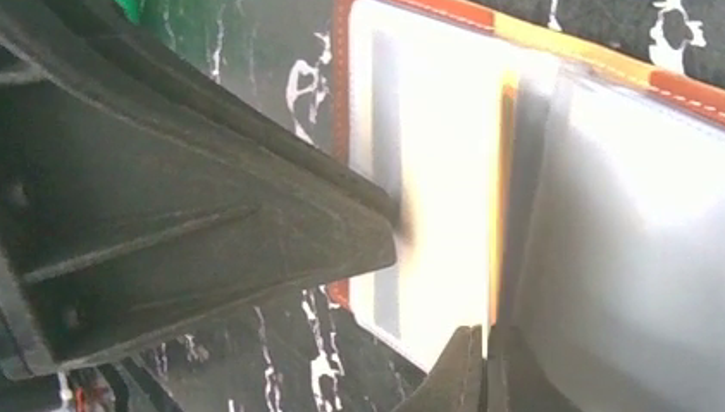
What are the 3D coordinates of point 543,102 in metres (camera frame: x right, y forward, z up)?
(0.037, 0.148, 0.021)

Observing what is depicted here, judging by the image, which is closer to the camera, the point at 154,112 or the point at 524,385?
the point at 524,385

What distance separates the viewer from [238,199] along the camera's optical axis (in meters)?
0.174

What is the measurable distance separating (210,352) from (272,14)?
177 millimetres

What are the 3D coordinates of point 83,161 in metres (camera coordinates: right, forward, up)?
(-0.056, 0.165, 0.009)

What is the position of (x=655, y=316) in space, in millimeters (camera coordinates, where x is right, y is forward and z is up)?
(54, 129, -20)

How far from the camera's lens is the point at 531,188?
0.505 feet

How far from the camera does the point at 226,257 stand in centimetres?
18.0

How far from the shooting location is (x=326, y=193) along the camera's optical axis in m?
0.177

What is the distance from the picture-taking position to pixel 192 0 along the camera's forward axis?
29.8cm

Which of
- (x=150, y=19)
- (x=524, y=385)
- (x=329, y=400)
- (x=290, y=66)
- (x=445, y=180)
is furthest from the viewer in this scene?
(x=150, y=19)

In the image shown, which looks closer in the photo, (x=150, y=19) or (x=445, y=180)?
(x=445, y=180)

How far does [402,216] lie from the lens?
0.194 meters

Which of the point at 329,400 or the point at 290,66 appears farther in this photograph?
the point at 329,400

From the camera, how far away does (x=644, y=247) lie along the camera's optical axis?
5.09 inches

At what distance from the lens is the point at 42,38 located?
149mm

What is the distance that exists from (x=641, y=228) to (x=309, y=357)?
176mm

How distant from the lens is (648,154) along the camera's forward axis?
0.414 feet

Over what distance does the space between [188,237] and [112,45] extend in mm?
45

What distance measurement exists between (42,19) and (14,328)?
6.2cm

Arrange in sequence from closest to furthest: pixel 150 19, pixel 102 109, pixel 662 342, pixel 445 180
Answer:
pixel 662 342 → pixel 102 109 → pixel 445 180 → pixel 150 19

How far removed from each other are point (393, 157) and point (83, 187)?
7.0cm

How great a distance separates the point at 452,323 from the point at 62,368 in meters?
0.088
